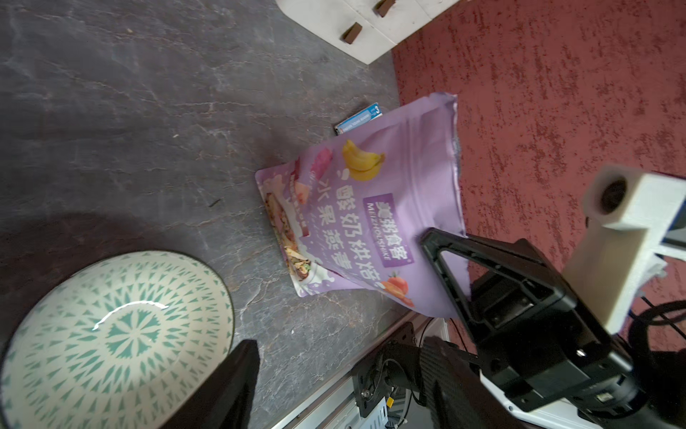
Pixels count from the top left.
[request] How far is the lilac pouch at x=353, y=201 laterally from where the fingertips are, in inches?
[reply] Right: 0.4 inches
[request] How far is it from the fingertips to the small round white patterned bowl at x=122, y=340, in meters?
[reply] 0.195 meters
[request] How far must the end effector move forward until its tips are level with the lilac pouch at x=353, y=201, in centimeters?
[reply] 11.9 centimeters
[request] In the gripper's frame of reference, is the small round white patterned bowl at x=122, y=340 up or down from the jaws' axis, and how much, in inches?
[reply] Down: 3.1 inches
